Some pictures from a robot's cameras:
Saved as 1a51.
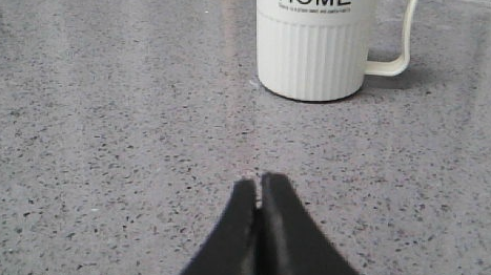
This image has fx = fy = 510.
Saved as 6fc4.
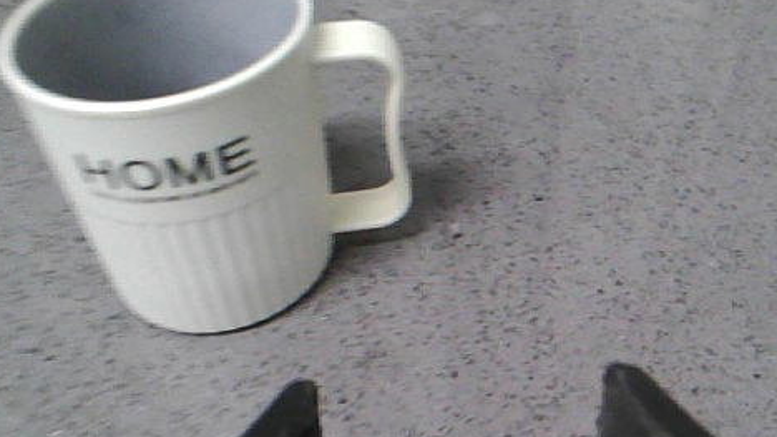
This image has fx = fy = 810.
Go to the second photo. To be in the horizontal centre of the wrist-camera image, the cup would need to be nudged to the right.
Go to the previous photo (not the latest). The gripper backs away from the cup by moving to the left.
